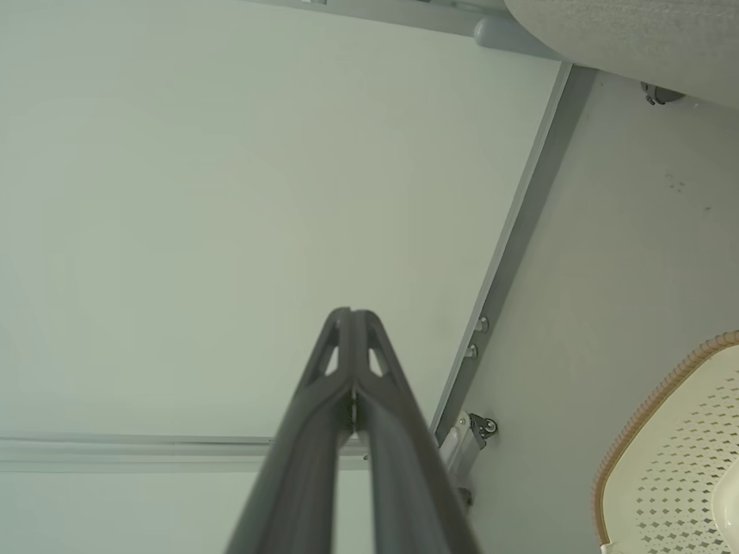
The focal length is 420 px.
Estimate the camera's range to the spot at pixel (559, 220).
80.7 cm
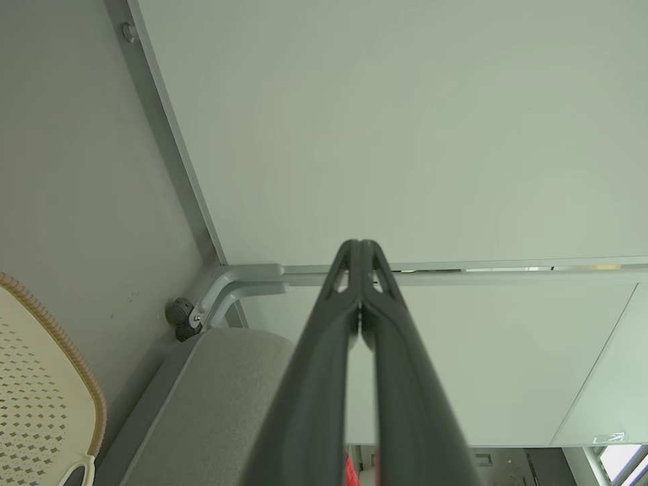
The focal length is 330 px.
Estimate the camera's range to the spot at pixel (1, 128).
46.9 cm
